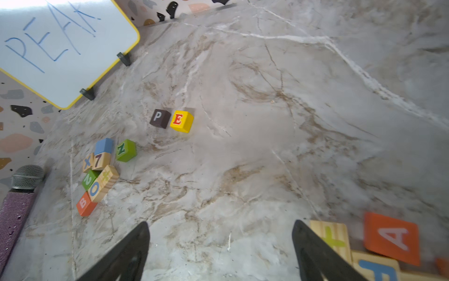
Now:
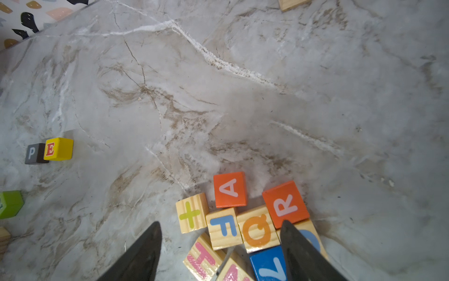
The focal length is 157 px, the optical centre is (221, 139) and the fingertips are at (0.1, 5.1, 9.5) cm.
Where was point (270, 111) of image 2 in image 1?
out of view
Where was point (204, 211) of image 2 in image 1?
[349, 246]
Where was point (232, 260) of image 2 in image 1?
out of view
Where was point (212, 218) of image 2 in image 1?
[363, 259]
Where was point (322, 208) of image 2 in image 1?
out of view
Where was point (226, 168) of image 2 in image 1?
[378, 209]
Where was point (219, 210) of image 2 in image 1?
[374, 255]
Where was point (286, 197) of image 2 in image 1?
out of view
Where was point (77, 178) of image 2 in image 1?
[191, 152]
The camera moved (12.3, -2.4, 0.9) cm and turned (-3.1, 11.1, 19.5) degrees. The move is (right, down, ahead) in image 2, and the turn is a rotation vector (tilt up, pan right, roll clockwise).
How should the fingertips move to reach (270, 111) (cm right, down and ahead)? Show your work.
Match in image 1: out of view, so can't triangulate
Depth by eye ≈ 16.6 cm
Right of the camera ≈ 5.3 cm
Down from the camera ≈ -2.8 cm
From the fingertips = (right, down, depth) - fingertips = (5.3, -2.8, 16.6) - (0.1, 5.1, 9.5) = (5.2, -7.9, 7.1) cm
Would the fingertips close on that exact spot? no
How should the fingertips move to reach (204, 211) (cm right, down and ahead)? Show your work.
Match in image 1: (349, 246)
Lens distortion: small
With the camera's turn undone = (349, 246) rotated by (3.1, -11.1, -19.5) degrees = (324, 185)
Disparity in x = 324 - 204 = 120 px
Pixels from centre = 324 - 221 = 103 px
Depth = (focal length * move right - pixels from centre * move ahead) / disparity = (157 * 12.3 - 103 * 0.9) / 120 = (1931.1 - 92.7) / 120 = 1838.4 / 120 = 15.3 cm
Right of the camera ≈ -1.6 cm
Down from the camera ≈ 6.6 cm
From the fingertips = (right, down, depth) - fingertips = (-1.6, 6.6, 15.3) - (0.1, 5.1, 9.5) = (-1.7, 1.5, 5.8) cm
Would the fingertips close on that exact spot? no
